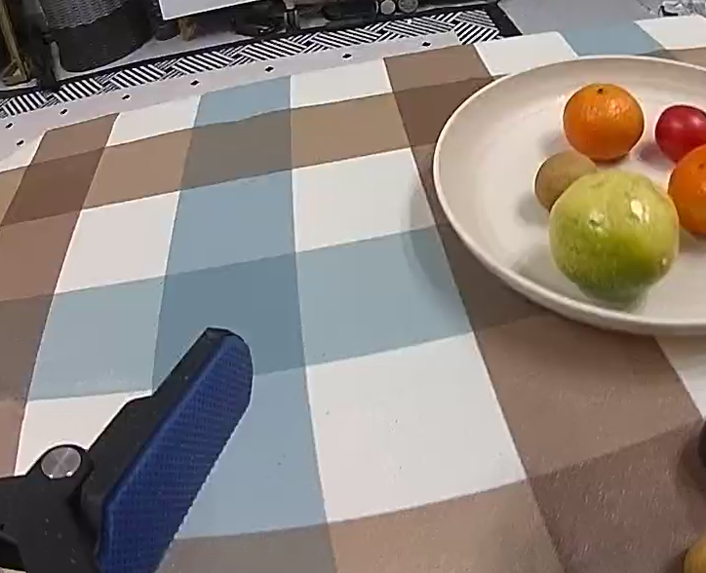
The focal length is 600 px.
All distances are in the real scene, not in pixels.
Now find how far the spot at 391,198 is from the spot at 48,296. 7.3 inches.
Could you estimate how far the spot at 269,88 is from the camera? 15.3 inches.
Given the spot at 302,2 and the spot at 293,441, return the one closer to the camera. The spot at 293,441.
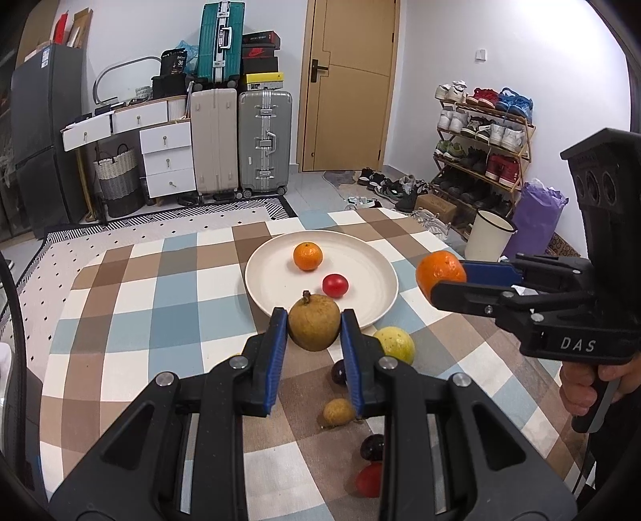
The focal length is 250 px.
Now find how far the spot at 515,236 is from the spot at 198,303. 58.0 inches.
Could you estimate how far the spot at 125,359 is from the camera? 7.7 inches.
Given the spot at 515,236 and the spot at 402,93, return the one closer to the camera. The spot at 515,236.
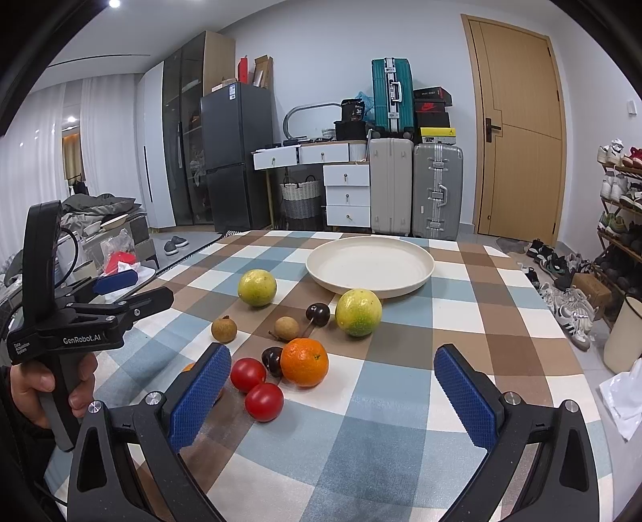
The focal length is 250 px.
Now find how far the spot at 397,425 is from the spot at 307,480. 3.1 inches.
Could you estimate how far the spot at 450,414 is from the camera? 6.3 inches.
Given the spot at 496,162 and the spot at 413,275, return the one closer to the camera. The spot at 413,275.
